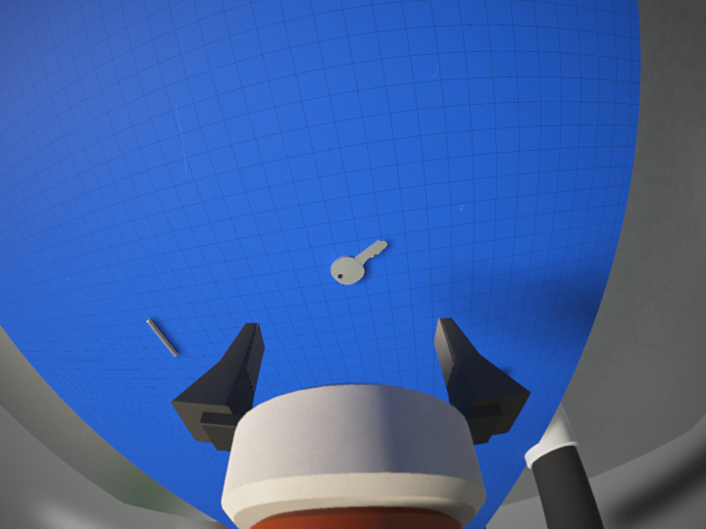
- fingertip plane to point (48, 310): 0.087 m
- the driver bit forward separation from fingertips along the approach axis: 0.081 m
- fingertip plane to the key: 0.078 m
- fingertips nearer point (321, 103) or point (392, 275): point (392, 275)
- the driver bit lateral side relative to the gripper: left
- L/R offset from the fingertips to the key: right by 0.006 m
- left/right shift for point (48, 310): left by 0.320 m
